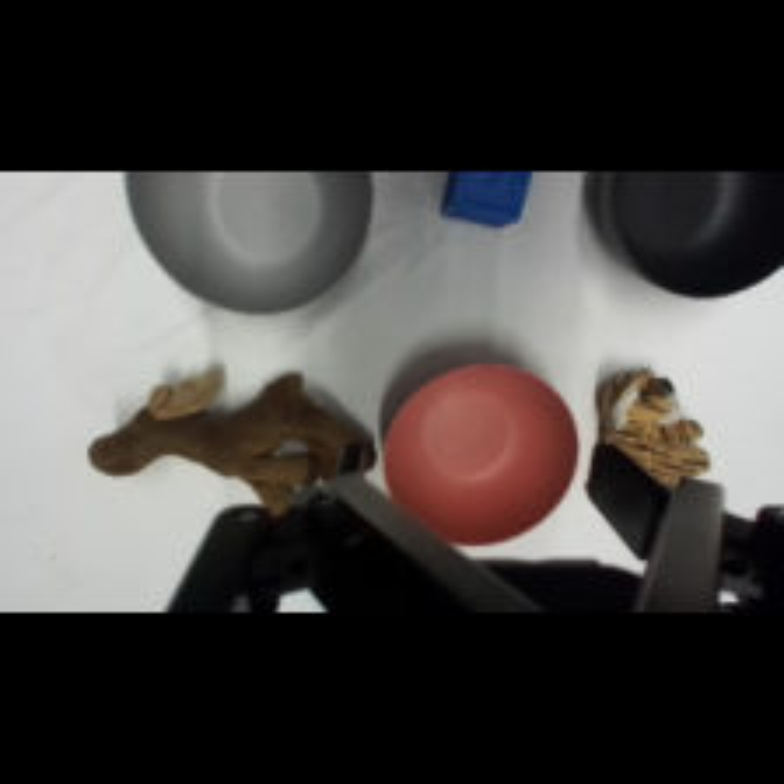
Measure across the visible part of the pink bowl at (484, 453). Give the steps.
Actual size ≈ 16.8 cm
Edges: (423, 393), (547, 517)
Size in the image = √((547 − 423)² + (517 − 393)²) = 175 px
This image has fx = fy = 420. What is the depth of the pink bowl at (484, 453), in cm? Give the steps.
Depth = focal length × actual size / size in the image = 420 × 16.8 / 175 = 40.3 cm
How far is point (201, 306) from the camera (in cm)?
38.0
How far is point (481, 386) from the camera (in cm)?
40.7
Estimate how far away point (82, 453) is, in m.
0.411
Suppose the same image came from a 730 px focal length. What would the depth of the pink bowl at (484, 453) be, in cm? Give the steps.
Depth = focal length × actual size / size in the image = 730 × 16.8 / 175 = 70.1 cm
